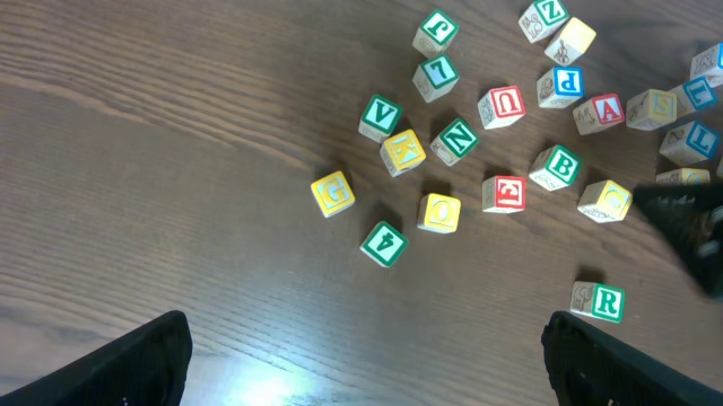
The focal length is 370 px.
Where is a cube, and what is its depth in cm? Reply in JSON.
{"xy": [571, 43], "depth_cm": 36.5}
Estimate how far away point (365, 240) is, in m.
0.318
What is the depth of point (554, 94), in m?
0.356
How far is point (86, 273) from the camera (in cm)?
31.8
